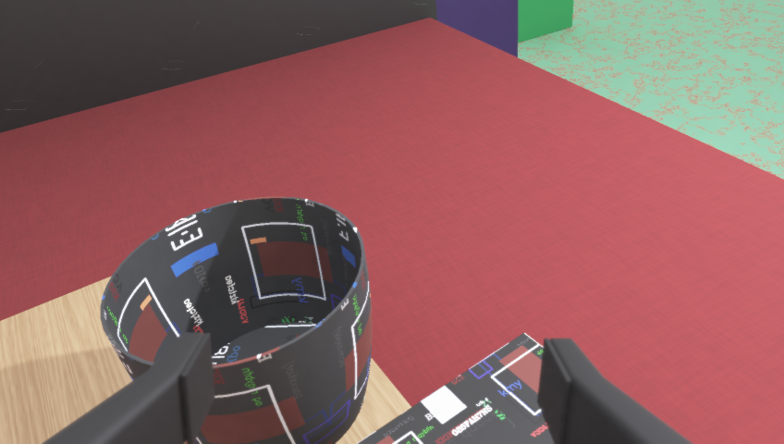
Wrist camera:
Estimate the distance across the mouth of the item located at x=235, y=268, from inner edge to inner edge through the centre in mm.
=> 127
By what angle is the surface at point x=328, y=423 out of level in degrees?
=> 79
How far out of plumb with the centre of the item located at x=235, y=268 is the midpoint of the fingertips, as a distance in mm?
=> 159
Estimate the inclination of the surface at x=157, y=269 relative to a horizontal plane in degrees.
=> 88
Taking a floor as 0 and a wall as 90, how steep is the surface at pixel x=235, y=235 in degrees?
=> 88
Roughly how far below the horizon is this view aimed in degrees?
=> 35
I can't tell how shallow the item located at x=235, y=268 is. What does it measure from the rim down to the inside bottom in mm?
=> 91
